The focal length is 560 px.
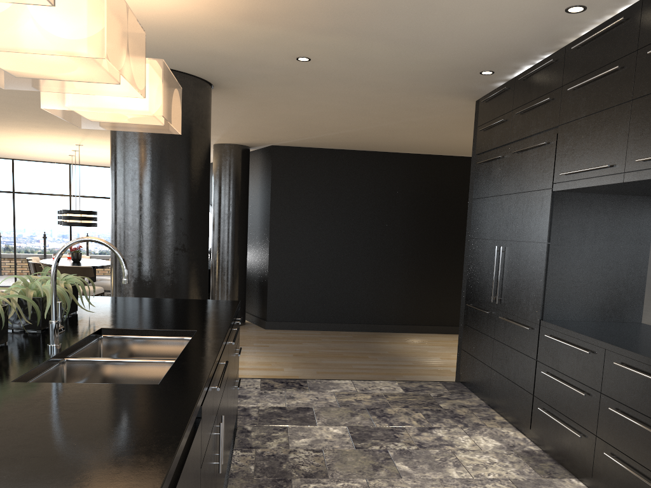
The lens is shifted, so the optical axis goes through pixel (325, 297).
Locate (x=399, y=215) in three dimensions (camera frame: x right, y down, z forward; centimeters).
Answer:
(112, -124, 850)

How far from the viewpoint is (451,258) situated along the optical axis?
866cm

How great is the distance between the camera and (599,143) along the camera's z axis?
3.02 m

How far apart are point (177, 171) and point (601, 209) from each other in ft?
10.3

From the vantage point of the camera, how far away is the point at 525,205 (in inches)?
153

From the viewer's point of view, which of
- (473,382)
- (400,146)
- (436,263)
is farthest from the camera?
(436,263)

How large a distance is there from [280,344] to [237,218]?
215cm

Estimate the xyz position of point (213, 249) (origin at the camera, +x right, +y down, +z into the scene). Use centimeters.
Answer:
(-170, -74, 854)

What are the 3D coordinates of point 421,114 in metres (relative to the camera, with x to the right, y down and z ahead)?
(0.96, -1.84, 5.62)

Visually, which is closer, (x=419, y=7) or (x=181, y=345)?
(x=181, y=345)

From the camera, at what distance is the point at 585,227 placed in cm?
356

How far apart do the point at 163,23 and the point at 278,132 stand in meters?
3.76

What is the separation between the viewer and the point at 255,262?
8868 millimetres

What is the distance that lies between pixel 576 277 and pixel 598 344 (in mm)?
752

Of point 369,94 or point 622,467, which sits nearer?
point 622,467

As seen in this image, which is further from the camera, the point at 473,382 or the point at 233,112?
the point at 233,112

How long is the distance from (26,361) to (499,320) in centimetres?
332

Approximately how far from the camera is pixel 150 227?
4447 millimetres

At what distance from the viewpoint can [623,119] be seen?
2.82 m

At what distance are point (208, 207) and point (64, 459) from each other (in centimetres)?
399

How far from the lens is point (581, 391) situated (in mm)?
3119

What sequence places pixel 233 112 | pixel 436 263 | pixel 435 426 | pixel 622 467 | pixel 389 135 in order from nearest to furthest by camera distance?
pixel 622 467, pixel 435 426, pixel 233 112, pixel 389 135, pixel 436 263

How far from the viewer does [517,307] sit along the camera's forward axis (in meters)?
3.95
